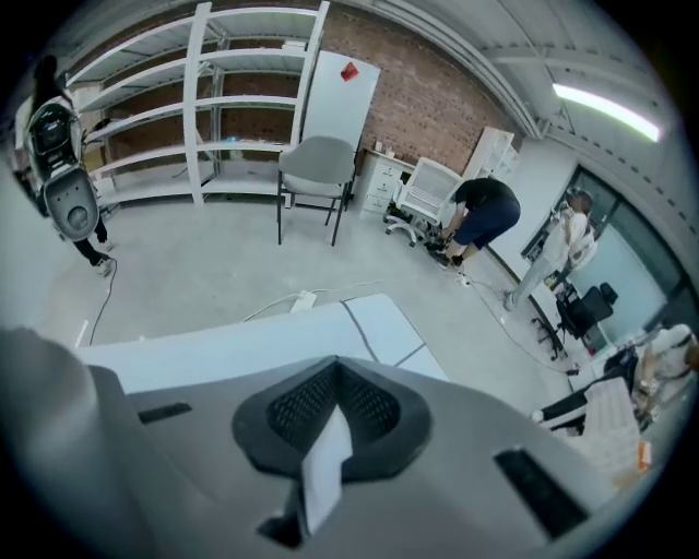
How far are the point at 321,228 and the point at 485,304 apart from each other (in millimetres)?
1810

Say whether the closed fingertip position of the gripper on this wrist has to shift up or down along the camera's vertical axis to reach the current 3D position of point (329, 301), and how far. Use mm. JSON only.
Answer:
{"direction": "down", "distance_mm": 79}

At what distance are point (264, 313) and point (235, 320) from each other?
0.152 meters

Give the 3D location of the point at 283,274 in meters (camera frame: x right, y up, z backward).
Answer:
(-0.356, 0.030, -1.010)

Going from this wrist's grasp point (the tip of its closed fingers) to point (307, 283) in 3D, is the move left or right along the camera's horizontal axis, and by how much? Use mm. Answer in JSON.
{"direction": "left", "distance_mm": 194}

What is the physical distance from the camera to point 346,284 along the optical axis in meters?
1.079

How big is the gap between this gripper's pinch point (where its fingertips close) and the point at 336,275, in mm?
1011

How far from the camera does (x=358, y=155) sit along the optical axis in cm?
180.7

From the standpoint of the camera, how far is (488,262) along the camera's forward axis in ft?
7.162

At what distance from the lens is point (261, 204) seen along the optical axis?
5.111 ft

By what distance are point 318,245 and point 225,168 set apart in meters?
1.697

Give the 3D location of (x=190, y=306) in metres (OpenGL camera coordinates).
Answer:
(-0.796, -0.144, -0.697)

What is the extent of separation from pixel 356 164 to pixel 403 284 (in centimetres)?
167.9

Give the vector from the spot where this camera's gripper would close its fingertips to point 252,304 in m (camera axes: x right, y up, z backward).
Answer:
(-0.458, -0.079, -0.712)

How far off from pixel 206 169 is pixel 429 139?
2.974 m

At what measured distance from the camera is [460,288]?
1396 millimetres

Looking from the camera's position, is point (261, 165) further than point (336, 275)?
Yes

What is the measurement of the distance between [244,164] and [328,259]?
67.59 inches

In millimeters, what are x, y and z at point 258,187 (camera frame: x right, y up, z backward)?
(-850, 963, -1489)

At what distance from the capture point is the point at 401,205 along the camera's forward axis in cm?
148.5

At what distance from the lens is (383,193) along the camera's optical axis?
1.773 metres

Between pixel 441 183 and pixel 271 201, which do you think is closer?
pixel 441 183

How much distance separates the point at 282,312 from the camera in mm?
830

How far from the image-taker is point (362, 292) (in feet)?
3.495

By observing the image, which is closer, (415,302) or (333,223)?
(415,302)

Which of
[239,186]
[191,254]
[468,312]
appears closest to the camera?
[191,254]

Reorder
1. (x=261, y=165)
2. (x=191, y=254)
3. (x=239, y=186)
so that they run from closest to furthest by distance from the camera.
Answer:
(x=191, y=254) → (x=239, y=186) → (x=261, y=165)
